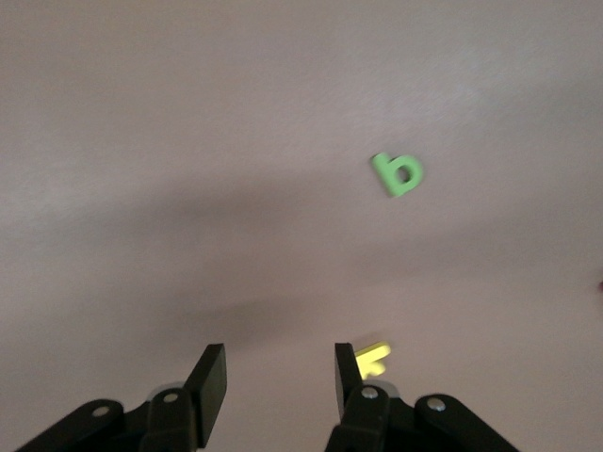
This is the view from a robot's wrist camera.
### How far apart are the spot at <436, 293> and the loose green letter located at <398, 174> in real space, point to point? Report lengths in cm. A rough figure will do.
Somewhere around 9 centimeters.

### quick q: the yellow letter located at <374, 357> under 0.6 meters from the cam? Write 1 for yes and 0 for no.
1

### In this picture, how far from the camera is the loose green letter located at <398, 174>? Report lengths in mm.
Its depth is about 251 millimeters.

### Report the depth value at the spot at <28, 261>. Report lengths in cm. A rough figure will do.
Around 26 centimeters.

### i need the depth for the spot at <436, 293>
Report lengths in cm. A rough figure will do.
27 centimeters or so.

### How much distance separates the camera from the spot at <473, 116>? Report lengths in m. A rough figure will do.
Estimated at 0.24 meters.

